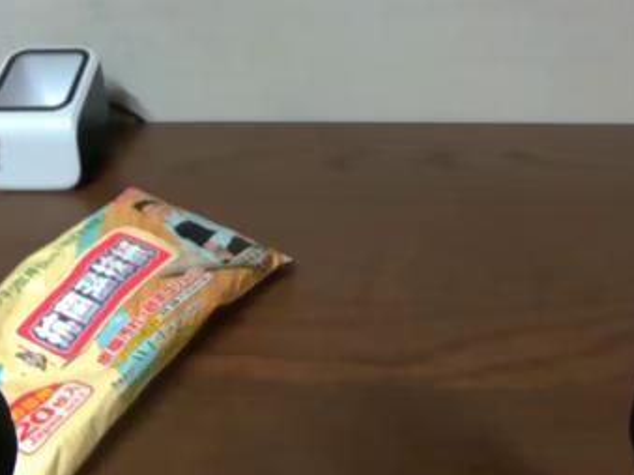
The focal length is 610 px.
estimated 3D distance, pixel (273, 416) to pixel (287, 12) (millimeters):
378
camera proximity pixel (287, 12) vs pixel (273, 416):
pixel (273, 416)
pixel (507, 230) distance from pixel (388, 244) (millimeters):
89
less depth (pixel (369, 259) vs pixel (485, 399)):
pixel (485, 399)
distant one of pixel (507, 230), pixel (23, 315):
pixel (507, 230)
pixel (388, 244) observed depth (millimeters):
427
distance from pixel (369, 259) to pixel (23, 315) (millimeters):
214
